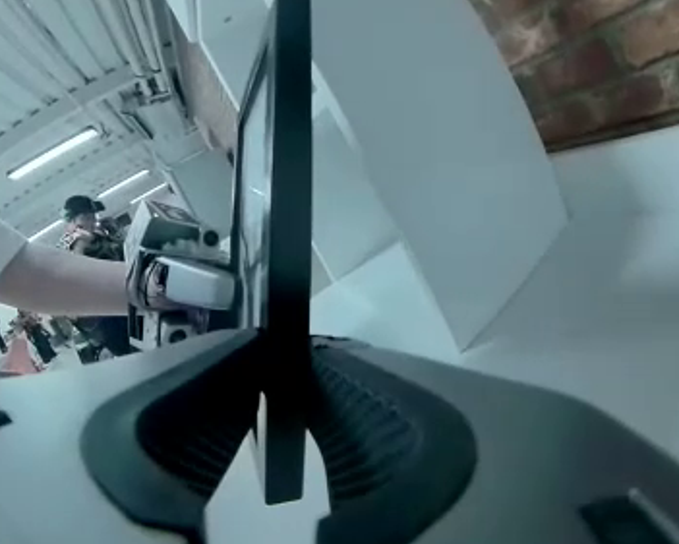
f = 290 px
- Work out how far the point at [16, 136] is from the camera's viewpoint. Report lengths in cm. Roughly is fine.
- 160 centimetres
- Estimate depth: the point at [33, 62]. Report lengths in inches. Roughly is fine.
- 45 inches
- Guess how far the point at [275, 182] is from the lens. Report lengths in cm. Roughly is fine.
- 10 centimetres
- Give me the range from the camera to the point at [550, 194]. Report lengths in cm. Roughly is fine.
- 30 centimetres
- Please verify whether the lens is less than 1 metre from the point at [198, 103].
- nope
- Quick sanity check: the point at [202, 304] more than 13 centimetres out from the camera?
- yep
